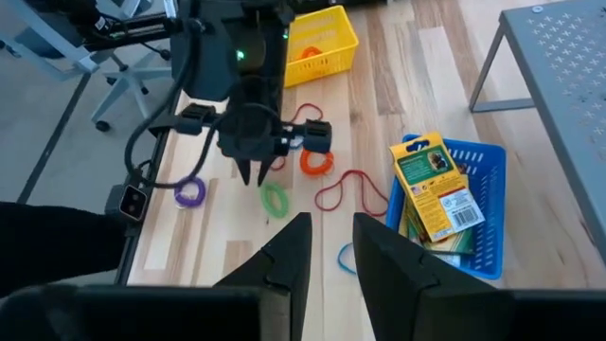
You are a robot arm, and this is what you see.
**Question:** I'd like the distance from the camera to the surface at column 190, row 49. I need it in cm. A rough figure will do.
**Answer:** ~24 centimetres

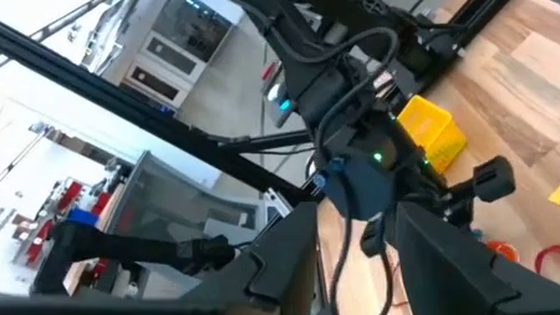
**Question:** I'd like the distance from the camera to the surface at column 183, row 61. I need it in cm. A rough figure will do.
**Answer:** ~479 centimetres

